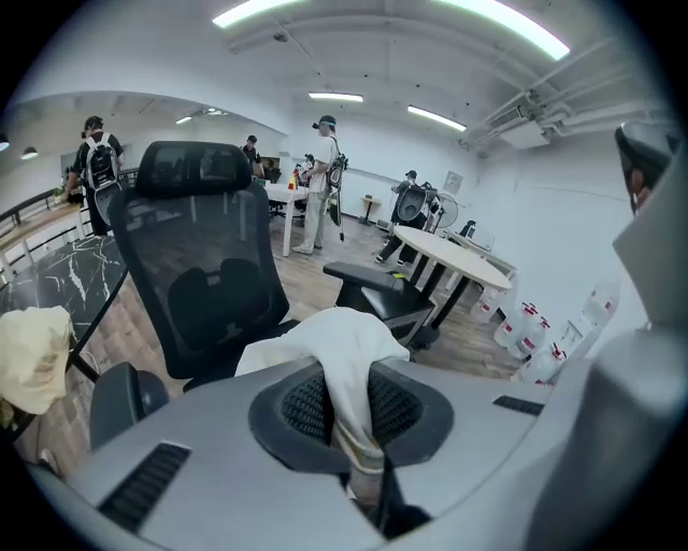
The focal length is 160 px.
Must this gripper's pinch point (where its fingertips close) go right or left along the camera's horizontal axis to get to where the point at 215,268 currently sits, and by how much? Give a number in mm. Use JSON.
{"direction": "left", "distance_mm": 432}

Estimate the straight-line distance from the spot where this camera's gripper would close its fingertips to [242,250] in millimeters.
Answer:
579

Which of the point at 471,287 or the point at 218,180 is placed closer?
the point at 218,180

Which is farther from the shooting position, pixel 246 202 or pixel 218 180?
pixel 246 202

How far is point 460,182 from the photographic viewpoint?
4265 millimetres

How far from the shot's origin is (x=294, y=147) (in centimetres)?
488.9

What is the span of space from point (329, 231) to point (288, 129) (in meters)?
4.22

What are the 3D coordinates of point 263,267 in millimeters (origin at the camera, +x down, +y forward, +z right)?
(-12, 600, -312)

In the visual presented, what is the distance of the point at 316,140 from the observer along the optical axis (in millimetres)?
4657

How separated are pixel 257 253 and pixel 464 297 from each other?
313.6cm

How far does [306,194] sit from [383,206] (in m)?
3.94

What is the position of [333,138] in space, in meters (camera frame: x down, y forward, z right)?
(-1.642, 1.683, -0.118)

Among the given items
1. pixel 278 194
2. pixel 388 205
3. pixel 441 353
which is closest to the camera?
pixel 441 353

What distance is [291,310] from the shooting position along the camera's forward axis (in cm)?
141.0

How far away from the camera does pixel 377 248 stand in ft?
11.61

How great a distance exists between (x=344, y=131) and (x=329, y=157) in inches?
166.49

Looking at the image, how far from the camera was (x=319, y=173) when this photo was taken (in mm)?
1885

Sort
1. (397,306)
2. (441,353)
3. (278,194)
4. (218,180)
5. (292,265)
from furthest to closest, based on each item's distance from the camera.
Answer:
(292,265) > (278,194) > (441,353) > (397,306) > (218,180)

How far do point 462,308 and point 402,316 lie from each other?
1.97 metres

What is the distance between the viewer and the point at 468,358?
1295 millimetres

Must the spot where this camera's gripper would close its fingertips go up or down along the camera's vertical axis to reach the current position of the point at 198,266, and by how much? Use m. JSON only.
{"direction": "up", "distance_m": 0.067}

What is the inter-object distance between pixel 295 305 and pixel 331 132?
2.16 m

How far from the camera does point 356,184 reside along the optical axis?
5.24 meters

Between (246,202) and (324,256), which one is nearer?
(246,202)

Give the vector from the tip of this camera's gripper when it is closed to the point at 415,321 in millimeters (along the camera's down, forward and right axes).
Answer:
(281, 881, 467)

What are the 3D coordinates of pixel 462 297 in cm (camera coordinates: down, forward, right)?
(46.8, 241.7, 206.5)

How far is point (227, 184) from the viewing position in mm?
456
